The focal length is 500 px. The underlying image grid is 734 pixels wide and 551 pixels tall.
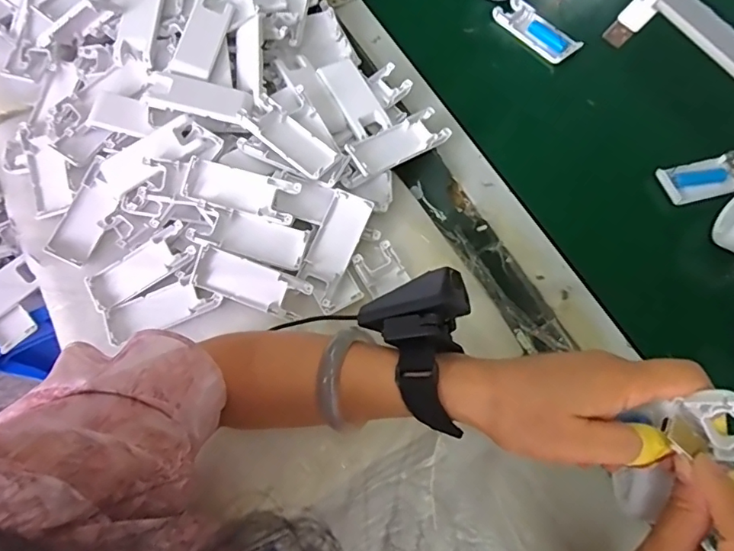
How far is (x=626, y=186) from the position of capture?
0.556 meters

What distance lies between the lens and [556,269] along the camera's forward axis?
48.1cm

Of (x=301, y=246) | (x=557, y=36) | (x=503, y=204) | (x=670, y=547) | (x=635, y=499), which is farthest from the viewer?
(x=557, y=36)

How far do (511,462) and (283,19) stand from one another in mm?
488

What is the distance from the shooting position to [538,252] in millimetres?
488

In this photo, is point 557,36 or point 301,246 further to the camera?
point 557,36

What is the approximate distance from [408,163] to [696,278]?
0.300 m

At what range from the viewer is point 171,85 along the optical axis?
47.5 centimetres

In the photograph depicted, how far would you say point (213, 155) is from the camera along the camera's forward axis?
47.5cm

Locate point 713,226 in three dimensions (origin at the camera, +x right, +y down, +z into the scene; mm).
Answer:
(331, -47, 509)

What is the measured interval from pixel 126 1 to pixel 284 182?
28.1 cm

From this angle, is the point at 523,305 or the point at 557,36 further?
the point at 557,36

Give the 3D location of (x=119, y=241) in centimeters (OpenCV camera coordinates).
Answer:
(-23.5, -3.2, 45.8)

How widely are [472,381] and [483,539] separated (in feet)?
0.554

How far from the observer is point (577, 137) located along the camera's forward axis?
573 mm

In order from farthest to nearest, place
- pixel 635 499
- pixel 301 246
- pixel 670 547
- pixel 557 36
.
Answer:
1. pixel 557 36
2. pixel 301 246
3. pixel 635 499
4. pixel 670 547

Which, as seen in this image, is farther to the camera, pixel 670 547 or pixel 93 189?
pixel 93 189

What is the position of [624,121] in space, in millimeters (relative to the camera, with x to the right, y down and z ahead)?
(277, -166, 566)

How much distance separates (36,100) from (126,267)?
24.2cm

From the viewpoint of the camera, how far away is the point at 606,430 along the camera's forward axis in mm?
270

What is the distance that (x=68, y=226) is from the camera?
1.500 feet

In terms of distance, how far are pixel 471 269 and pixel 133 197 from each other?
325 mm

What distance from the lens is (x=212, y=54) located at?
0.500 meters
